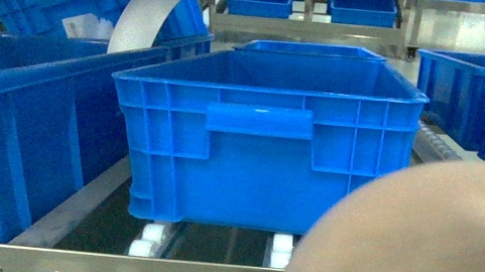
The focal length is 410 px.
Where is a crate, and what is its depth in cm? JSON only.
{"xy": [249, 139], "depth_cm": 41.0}
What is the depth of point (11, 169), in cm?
38.0
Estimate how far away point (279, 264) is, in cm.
41.3
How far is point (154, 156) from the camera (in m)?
0.43
